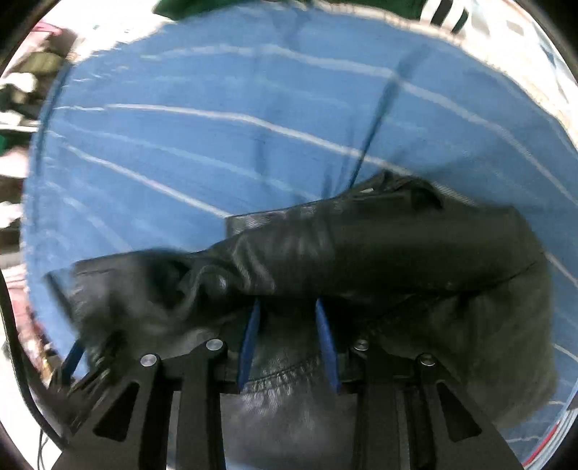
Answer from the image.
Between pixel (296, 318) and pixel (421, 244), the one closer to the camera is pixel (421, 244).
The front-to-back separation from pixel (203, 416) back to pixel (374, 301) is 5.6 cm.
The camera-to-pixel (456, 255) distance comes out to 7.9 cm.
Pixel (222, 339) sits 7.5 cm from the camera.
